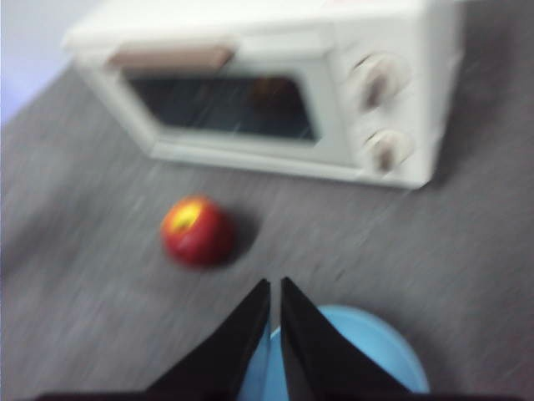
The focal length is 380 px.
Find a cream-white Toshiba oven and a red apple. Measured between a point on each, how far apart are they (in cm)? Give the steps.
Cream-white Toshiba oven: pixel (267, 91), depth ≈ 34.6 cm
Red apple: pixel (195, 230), depth ≈ 36.3 cm
Offset across the image ≈ 14.7 cm
Depth offset = 36.3 - 34.6 = 1.7 cm
Straight-line distance = sqrt(offset across the image^2 + depth offset^2) = sqrt(14.7^2 + 1.7^2) = 14.8 cm
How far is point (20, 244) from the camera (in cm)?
52.1
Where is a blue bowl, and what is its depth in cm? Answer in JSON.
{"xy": [380, 342], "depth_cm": 27.5}
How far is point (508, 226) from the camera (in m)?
0.340
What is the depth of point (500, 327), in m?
0.294
